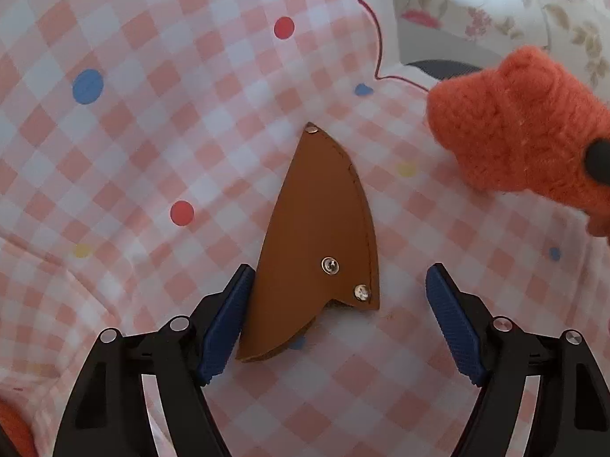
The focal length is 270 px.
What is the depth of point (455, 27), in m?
0.378
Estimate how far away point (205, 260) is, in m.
0.126
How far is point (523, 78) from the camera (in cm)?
8.6
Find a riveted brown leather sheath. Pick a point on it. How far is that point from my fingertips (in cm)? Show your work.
Where the fingertips would meet: pixel (340, 269), depth ≈ 13.1 cm
Riveted brown leather sheath: pixel (321, 218), depth ≈ 12.7 cm
Forward = object depth - fingertip depth = 12.7 - 13.1 = -0.4 cm
Right of the fingertips ≈ -0.9 cm
Down from the fingertips ≈ -2.5 cm
Total distance = √(forward² + right² + down²) = √((-0.4)² + (-0.9)² + (-2.5)²) = 2.7 cm
